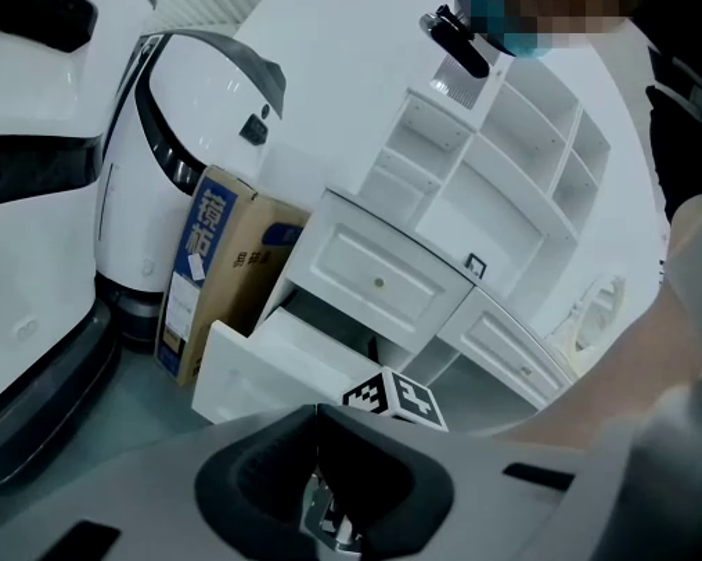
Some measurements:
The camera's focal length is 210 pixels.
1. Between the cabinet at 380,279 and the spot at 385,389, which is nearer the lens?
the spot at 385,389
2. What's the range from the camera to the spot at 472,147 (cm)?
approximately 81.9 centimetres
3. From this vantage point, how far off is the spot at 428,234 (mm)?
approximately 1077 millimetres
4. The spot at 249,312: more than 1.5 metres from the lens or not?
no
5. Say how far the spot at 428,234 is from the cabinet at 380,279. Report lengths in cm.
approximately 73.2 centimetres
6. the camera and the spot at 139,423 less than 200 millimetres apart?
no
